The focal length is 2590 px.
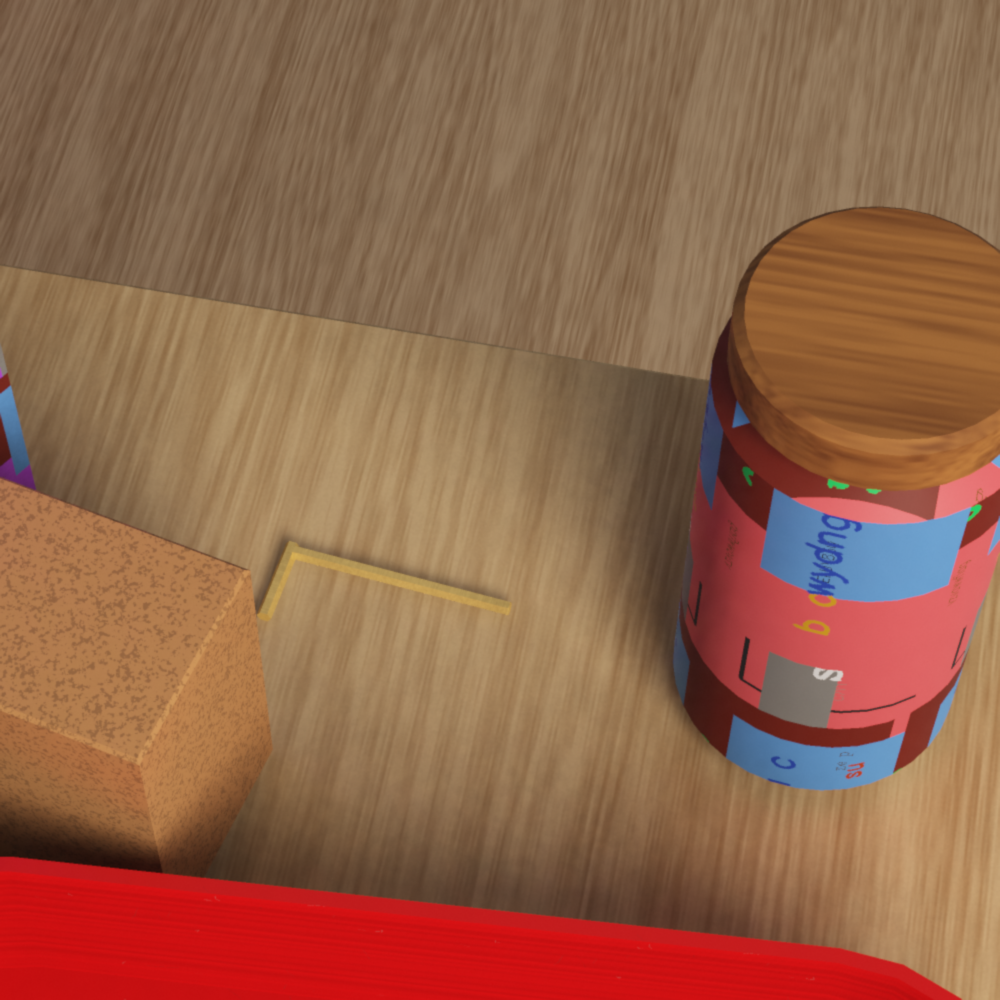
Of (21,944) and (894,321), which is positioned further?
(21,944)

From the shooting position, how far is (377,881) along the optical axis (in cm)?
54.4

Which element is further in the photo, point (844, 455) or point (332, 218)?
point (332, 218)

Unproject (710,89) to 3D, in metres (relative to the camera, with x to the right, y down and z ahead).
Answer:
(0.150, -0.293, 1.846)

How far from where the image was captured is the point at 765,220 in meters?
1.779

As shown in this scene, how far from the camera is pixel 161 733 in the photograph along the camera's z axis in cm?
48.2

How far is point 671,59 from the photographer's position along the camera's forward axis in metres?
1.862

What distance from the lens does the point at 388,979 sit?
20.24 inches

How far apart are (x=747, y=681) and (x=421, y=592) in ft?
0.296

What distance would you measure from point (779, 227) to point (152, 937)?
1321 mm

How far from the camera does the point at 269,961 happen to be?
51.4 centimetres

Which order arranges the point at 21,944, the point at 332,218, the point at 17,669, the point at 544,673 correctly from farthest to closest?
1. the point at 332,218
2. the point at 544,673
3. the point at 21,944
4. the point at 17,669

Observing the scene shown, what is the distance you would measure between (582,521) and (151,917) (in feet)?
0.486

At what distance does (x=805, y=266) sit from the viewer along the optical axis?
18.59 inches

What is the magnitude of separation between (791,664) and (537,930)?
0.074 metres

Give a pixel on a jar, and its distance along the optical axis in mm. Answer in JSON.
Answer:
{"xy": [844, 498], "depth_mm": 465}

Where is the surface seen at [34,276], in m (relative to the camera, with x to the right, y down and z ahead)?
(-0.114, -0.055, 0.633)

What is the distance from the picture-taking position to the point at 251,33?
187.1 cm
